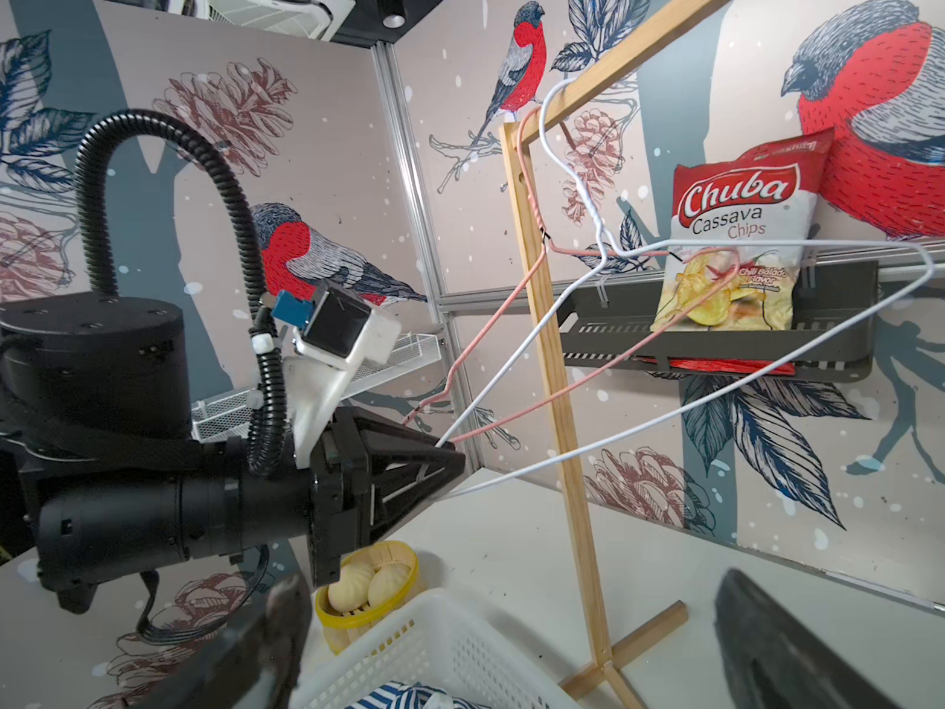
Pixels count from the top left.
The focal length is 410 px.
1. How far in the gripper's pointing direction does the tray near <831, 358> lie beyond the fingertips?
0.296 m
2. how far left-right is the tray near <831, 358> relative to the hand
Right by 0.312 m
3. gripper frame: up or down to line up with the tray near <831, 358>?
Down
